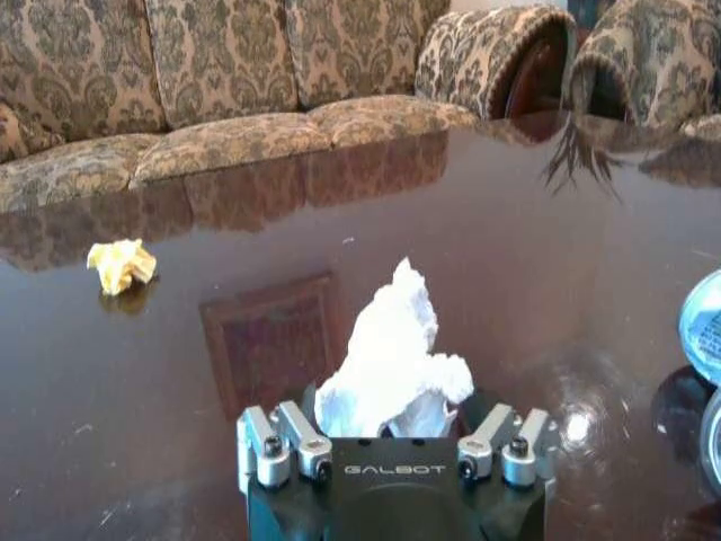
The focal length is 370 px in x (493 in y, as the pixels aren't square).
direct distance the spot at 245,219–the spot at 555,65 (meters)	1.20
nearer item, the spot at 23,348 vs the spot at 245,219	spot at 23,348
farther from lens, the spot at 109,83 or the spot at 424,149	spot at 109,83
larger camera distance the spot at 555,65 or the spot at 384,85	spot at 384,85
